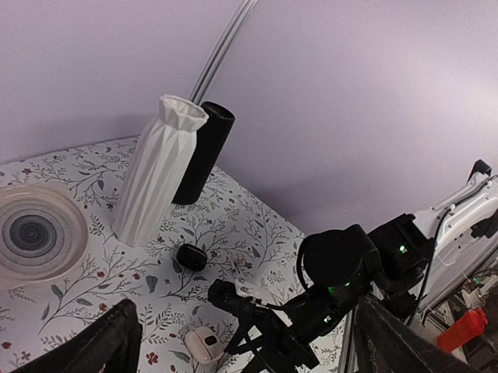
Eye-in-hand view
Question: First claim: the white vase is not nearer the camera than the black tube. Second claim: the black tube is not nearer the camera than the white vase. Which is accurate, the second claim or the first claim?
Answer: The second claim

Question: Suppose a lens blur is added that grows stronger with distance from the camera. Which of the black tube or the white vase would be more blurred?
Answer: The black tube

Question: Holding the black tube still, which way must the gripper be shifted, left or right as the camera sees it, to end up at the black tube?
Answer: Left

